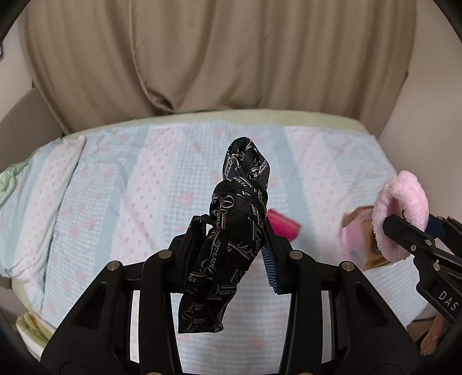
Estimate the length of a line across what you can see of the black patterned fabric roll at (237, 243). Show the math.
Actual size ≈ 3.1 cm
Edge pixels: (207, 233), (258, 251)
Size in pixels = √((258 - 207)² + (251 - 233)²) = 54 px
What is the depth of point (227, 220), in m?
0.096
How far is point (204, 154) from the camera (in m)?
0.649
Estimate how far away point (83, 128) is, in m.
0.631
